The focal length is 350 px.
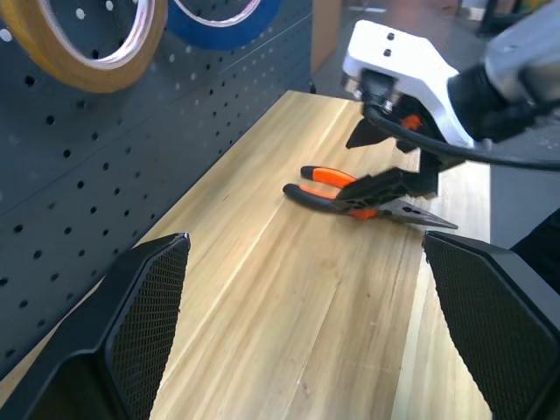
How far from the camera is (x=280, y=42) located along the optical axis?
476mm

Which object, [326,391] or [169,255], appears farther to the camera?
[326,391]

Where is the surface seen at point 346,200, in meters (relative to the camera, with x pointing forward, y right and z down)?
(0.308, 0.059, -0.010)

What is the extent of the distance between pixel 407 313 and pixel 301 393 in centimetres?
9.9

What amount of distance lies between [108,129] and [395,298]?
25.1cm

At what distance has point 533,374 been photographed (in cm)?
6.1

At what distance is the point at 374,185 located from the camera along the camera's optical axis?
280 millimetres

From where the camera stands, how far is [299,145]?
0.429 metres

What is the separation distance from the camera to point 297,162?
402 mm

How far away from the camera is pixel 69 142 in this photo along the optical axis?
0.217 m

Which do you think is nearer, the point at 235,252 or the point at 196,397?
the point at 196,397

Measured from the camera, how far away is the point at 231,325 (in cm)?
26.0

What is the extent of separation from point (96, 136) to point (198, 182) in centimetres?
14.8

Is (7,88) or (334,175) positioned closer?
(7,88)

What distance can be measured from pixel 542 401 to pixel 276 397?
0.193 meters

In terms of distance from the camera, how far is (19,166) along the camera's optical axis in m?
0.195

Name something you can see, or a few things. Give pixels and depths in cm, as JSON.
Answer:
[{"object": "yellow tape", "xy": [106, 80], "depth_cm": 18.8}]

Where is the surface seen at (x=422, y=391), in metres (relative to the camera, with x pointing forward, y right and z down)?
(0.219, 0.092, 0.117)
